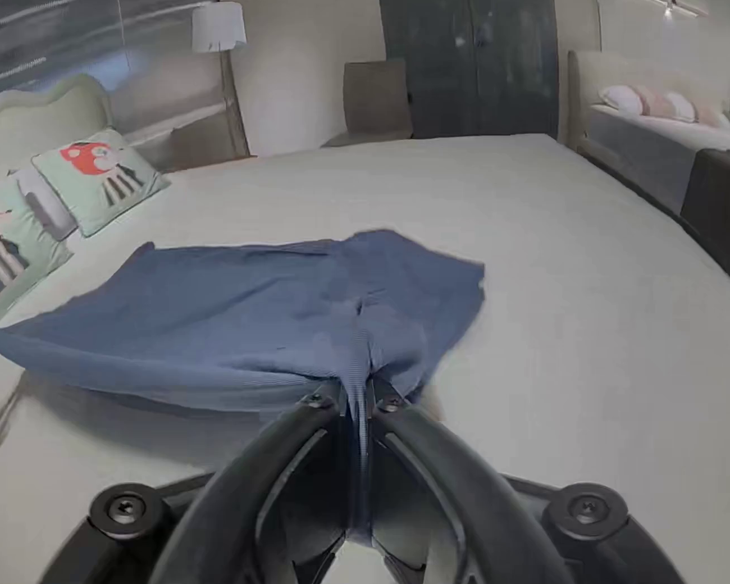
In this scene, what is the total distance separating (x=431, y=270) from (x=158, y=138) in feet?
6.637

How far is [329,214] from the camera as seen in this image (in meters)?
0.592

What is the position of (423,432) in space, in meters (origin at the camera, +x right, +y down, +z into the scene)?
(0.016, 0.039, 0.083)

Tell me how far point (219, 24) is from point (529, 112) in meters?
2.470

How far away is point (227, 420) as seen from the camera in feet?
0.762

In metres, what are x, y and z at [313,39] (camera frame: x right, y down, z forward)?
(-0.424, -1.972, 1.959)

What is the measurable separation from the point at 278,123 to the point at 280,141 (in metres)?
0.157

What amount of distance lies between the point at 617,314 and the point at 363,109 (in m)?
1.681

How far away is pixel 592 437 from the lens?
198mm

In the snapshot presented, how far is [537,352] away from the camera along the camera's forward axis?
278mm

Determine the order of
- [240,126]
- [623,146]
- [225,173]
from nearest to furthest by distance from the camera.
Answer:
[225,173] < [623,146] < [240,126]

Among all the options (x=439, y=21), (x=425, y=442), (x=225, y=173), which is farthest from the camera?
(x=439, y=21)

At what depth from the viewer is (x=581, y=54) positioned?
1622mm

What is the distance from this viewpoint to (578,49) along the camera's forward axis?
169.5cm

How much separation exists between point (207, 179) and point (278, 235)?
0.659 m

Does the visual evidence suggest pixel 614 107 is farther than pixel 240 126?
No

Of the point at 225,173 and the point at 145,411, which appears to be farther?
the point at 225,173

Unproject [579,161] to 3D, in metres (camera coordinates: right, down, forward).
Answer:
(0.596, -0.337, 0.696)

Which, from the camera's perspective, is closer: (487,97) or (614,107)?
(614,107)

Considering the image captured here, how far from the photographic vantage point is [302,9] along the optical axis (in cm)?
180.5

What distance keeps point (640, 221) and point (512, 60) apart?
2.352 meters

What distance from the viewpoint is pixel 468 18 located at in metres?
1.738

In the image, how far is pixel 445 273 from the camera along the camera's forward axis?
0.379 meters
